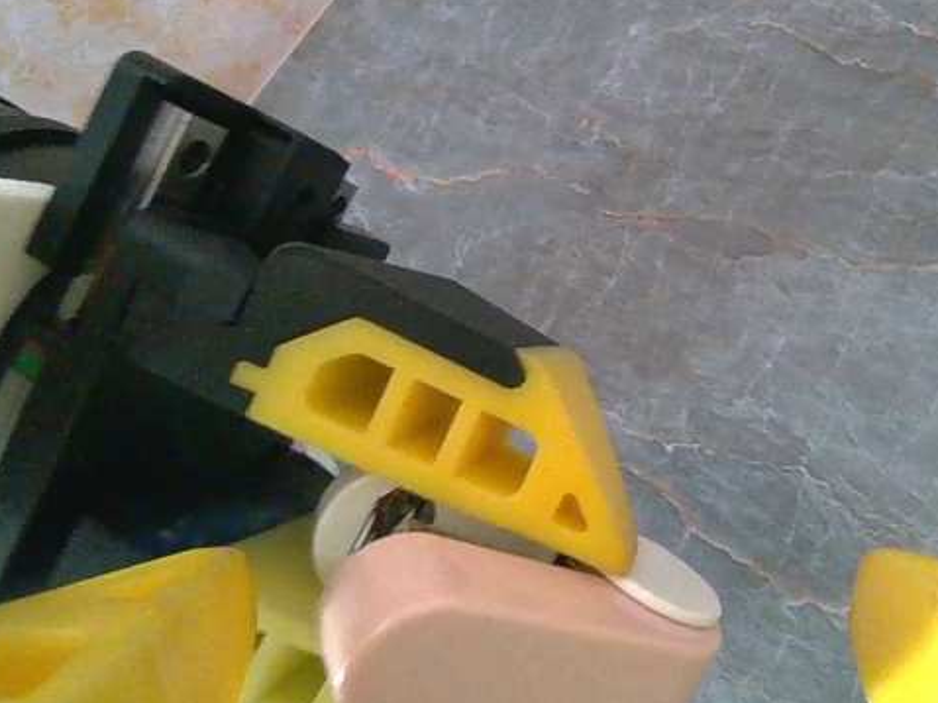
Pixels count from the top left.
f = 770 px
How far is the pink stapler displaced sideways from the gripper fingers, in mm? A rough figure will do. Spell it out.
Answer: Five millimetres left
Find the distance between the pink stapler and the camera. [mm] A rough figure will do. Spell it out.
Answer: Ninety-seven millimetres
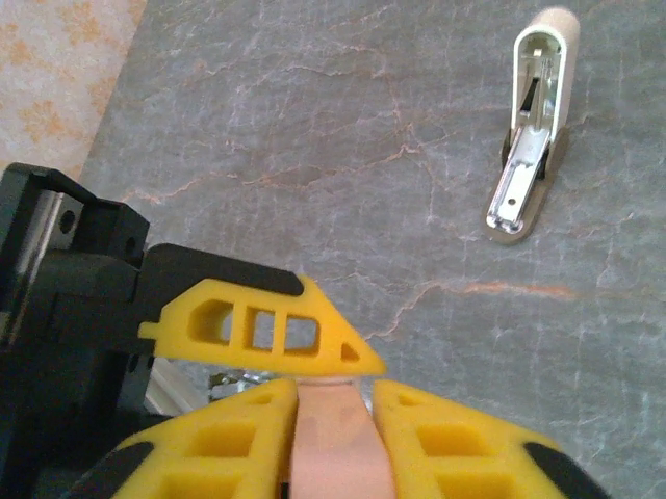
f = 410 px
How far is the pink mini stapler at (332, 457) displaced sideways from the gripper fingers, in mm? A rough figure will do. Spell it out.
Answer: One millimetre left
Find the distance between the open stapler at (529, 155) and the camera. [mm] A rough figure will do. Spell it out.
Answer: Two hundred ten millimetres
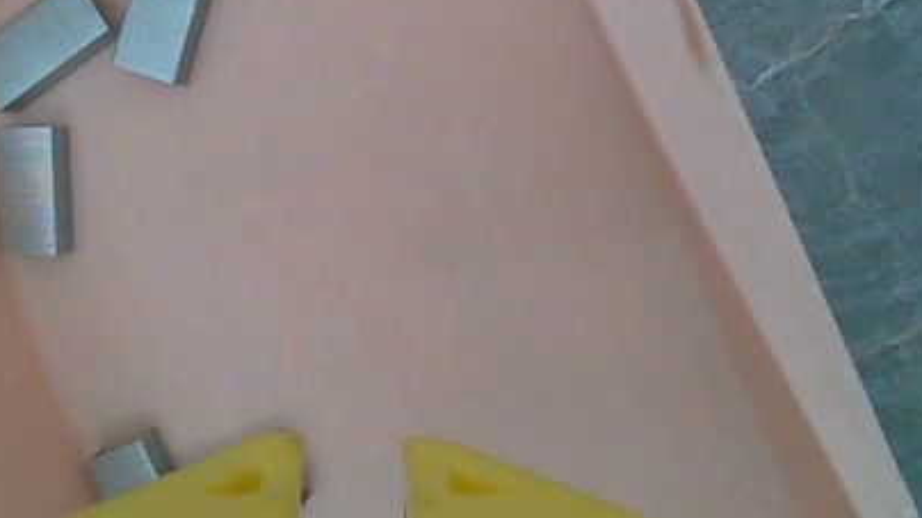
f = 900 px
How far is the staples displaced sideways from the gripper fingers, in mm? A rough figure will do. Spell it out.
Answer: Fifty-nine millimetres left
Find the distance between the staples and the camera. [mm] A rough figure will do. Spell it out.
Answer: One hundred sixty-three millimetres
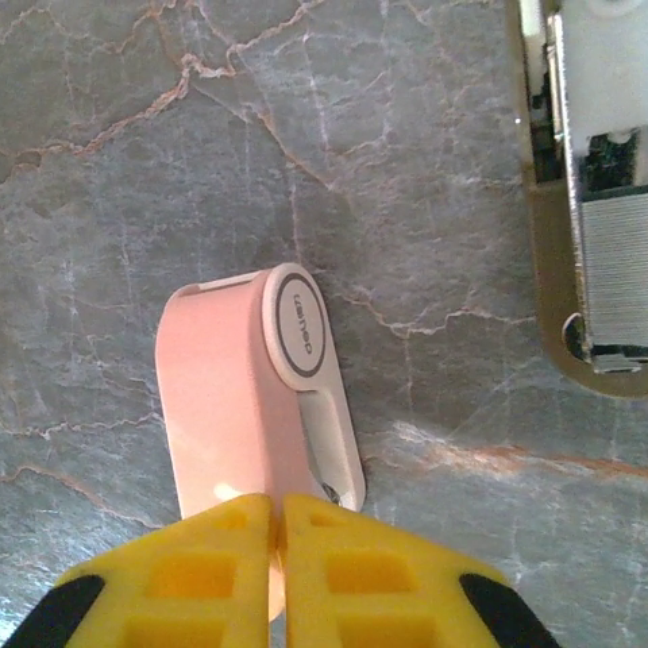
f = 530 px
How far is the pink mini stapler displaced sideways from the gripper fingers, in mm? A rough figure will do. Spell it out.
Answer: Six millimetres left
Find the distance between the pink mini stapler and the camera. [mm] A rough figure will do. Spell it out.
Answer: Ninety-two millimetres
